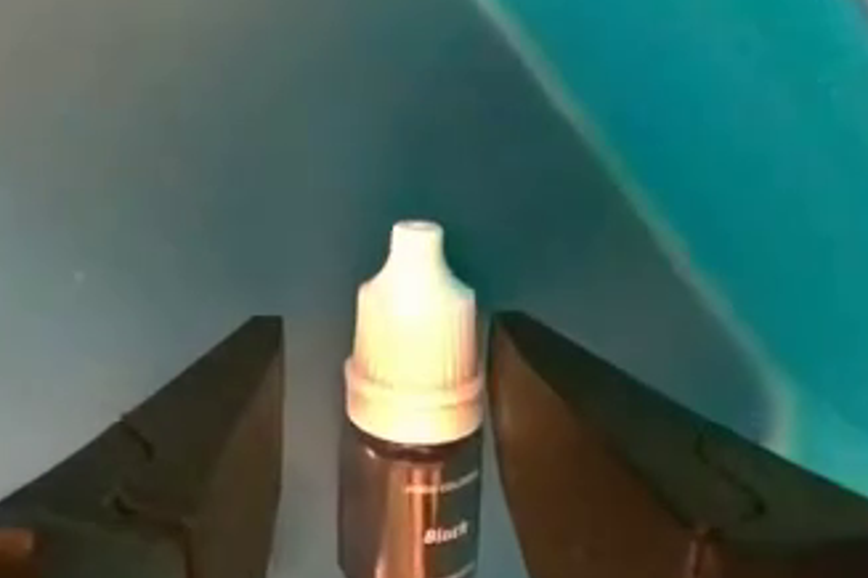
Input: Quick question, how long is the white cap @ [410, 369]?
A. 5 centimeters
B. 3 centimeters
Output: B.
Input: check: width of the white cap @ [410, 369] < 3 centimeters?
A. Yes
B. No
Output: A.
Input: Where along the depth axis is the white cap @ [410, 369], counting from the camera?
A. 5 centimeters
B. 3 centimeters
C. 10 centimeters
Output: C.
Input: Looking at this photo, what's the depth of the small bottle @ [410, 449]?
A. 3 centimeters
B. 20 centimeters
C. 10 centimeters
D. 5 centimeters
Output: C.
